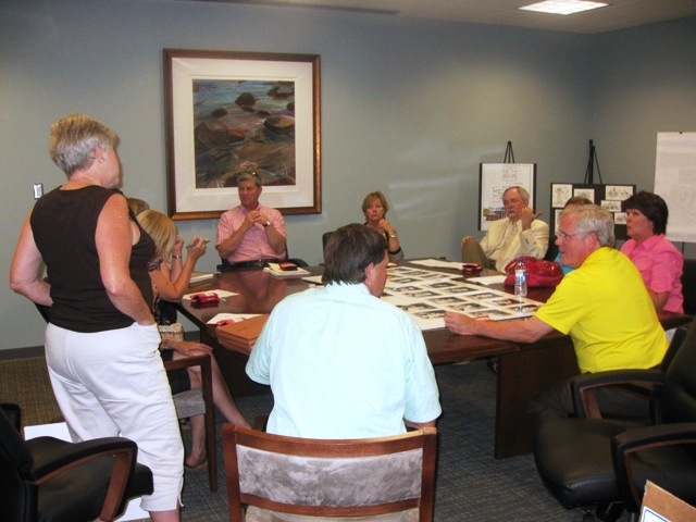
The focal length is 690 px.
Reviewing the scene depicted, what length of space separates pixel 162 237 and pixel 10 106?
2623 mm

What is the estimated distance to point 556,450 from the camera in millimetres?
2291

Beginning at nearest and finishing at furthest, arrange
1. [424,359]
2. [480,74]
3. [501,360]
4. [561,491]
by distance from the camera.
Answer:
[424,359]
[561,491]
[501,360]
[480,74]

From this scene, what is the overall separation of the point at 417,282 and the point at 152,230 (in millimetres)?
1503

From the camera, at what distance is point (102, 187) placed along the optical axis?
2.06 m

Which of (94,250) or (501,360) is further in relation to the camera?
(501,360)

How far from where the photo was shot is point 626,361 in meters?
2.69

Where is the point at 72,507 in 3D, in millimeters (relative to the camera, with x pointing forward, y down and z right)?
(1927, 686, -767)

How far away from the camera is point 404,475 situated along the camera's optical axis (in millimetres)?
1526

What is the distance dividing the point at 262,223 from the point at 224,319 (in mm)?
2014

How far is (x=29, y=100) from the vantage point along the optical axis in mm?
4852

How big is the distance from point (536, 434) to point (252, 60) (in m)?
3.93

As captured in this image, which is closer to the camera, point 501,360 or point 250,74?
point 501,360

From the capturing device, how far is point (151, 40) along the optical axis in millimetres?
5121

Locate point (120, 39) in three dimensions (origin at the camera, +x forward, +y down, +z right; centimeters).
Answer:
(504, -161, -166)

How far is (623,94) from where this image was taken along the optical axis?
21.8ft

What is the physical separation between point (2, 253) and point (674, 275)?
4.37 metres

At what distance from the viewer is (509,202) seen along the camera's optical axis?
5.08 meters

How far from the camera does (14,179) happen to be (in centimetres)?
489

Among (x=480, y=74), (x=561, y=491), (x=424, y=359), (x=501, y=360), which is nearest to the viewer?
(x=424, y=359)

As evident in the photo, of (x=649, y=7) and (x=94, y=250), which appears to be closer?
(x=94, y=250)

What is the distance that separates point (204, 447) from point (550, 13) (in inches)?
182

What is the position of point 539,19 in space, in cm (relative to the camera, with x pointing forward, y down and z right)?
(608, -213, 169)
